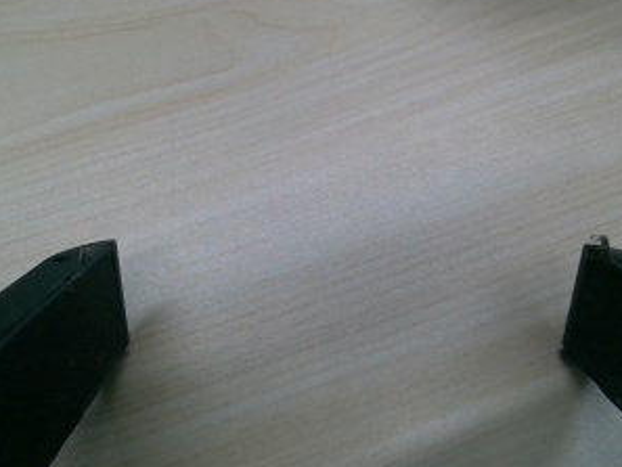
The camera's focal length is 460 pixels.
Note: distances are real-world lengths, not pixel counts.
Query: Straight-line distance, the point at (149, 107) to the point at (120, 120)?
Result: ~9 mm
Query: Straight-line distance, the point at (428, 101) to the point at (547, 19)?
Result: ~54 mm
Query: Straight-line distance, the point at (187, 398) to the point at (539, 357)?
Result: ~74 mm
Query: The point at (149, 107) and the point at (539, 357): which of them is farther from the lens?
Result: the point at (149, 107)
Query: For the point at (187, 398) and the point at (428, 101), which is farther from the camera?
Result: the point at (428, 101)
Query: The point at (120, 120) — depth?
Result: ~126 mm
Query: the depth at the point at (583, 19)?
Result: ~145 mm
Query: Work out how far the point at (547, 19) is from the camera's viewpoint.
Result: ~145 mm
